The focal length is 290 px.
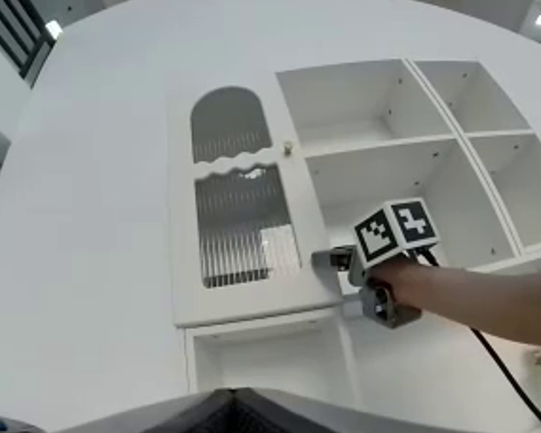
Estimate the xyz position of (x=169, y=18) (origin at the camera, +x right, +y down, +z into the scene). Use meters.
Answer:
(-0.595, -1.285, 1.588)

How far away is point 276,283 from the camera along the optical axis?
49.0 cm

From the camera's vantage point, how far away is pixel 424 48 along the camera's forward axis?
1247 mm

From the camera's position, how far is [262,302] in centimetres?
47.5

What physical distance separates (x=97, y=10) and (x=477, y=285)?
4378mm

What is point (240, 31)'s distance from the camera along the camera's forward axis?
54.70 inches

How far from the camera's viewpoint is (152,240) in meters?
0.827

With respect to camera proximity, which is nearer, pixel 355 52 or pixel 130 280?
pixel 130 280

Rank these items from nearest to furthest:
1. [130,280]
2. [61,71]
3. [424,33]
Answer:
1. [130,280]
2. [424,33]
3. [61,71]

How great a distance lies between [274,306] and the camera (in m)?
0.471

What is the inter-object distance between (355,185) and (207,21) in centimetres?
138.8

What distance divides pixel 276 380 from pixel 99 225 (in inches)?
29.45

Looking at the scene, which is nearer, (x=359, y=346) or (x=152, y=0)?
(x=359, y=346)

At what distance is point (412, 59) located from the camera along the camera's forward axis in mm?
804

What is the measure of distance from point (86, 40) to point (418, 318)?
2.394 meters

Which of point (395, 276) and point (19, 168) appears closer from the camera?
point (395, 276)

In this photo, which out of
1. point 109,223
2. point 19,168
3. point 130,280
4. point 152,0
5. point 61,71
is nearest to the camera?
point 130,280

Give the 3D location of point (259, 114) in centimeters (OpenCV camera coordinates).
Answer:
(-2.4, -24.7, 68.6)

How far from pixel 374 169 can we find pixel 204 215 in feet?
1.445

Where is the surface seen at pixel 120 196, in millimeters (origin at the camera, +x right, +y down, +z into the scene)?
(-520, -79, 917)

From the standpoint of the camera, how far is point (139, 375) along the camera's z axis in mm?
640

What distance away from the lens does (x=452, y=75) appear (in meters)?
0.854

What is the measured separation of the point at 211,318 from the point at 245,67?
112.2 cm
